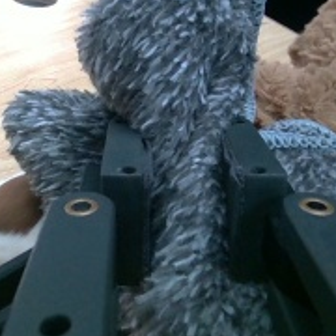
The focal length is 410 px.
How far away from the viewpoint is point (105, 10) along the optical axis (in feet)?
0.331

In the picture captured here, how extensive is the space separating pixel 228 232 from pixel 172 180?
1.8 centimetres

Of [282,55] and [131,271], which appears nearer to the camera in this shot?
[131,271]

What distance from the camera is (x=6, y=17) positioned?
14.98 inches

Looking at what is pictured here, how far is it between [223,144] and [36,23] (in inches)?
13.74

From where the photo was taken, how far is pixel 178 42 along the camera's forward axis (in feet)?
0.327

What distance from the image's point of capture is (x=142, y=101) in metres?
0.100

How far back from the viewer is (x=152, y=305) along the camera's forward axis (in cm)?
8.4

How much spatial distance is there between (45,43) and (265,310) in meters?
0.343

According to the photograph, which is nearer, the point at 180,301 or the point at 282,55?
the point at 180,301

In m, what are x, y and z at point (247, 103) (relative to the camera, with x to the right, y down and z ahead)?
(0.021, -0.017, 0.110)

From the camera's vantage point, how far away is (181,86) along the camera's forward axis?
0.099m

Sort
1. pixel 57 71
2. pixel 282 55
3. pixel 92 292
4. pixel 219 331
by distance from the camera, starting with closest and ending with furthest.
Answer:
pixel 92 292, pixel 219 331, pixel 57 71, pixel 282 55

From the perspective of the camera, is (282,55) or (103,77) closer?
(103,77)

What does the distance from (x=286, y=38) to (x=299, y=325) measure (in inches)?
18.57

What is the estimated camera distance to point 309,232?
0.232ft

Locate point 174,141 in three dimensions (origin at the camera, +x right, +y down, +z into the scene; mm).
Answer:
(1, -7, 98)

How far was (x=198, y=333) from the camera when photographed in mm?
82

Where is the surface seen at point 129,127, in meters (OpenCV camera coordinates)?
(-0.010, -0.010, 0.101)

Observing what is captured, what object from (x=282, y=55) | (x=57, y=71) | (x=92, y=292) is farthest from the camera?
(x=282, y=55)

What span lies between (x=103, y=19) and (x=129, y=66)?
0.55 inches

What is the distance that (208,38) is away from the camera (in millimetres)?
103

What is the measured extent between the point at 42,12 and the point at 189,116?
1.192 ft
